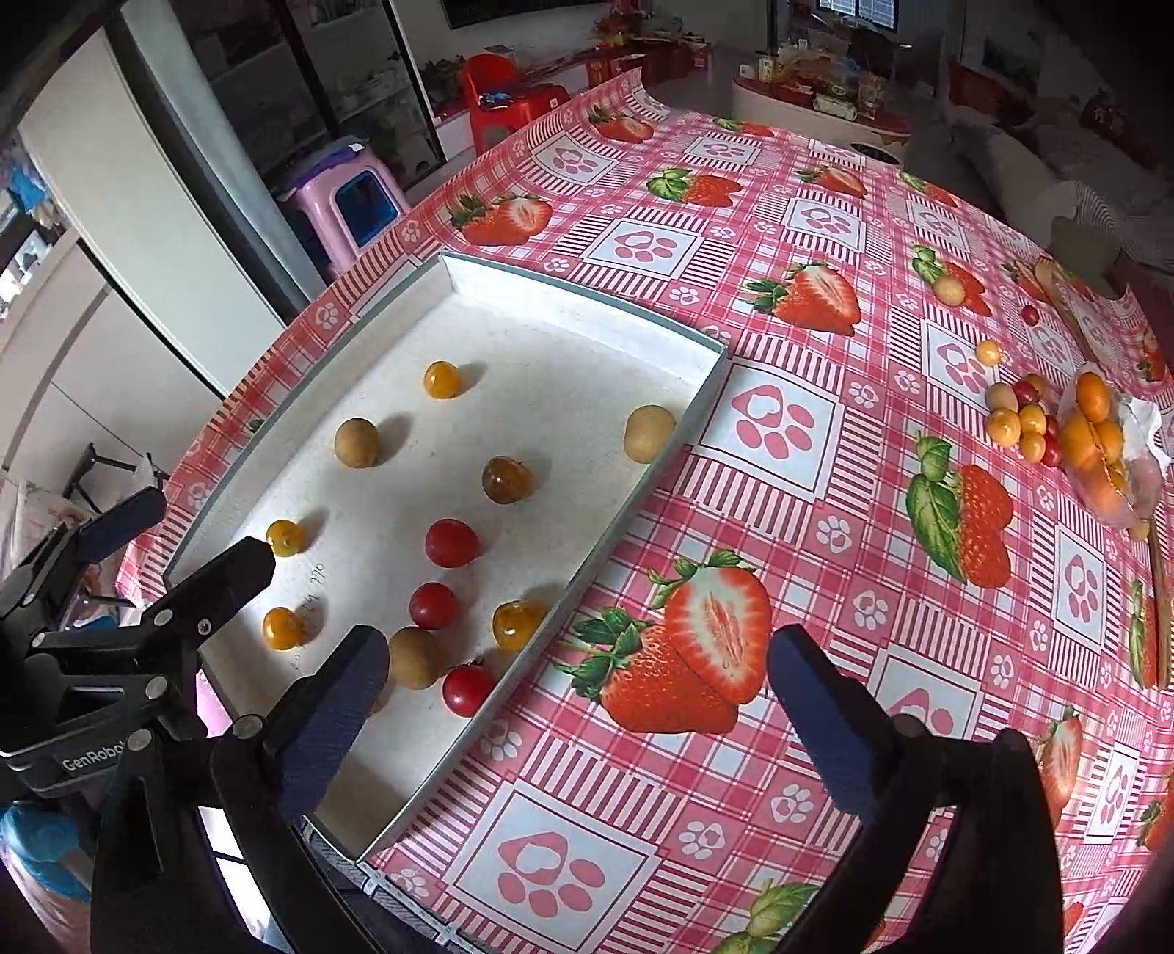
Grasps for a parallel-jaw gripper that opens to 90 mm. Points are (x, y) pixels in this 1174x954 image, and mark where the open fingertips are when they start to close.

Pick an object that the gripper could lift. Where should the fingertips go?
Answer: [[338, 484], [395, 423]]

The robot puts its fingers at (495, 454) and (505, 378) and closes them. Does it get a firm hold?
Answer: No

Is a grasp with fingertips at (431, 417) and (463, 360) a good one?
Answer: Yes

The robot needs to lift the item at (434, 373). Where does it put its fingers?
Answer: [[421, 409], [470, 366]]

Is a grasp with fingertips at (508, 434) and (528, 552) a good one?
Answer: Yes

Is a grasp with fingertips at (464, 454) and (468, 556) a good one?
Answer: No

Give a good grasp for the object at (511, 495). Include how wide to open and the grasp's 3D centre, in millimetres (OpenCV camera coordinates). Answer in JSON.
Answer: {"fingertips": [[482, 453], [547, 529]], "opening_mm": 55, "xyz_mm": [-30, -6, 214]}

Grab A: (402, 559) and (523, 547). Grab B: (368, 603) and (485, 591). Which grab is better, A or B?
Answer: A

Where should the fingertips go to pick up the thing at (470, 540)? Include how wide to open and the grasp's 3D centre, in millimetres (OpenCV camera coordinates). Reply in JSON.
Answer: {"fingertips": [[405, 569], [517, 530]], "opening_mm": 58, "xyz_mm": [-54, 23, 205]}

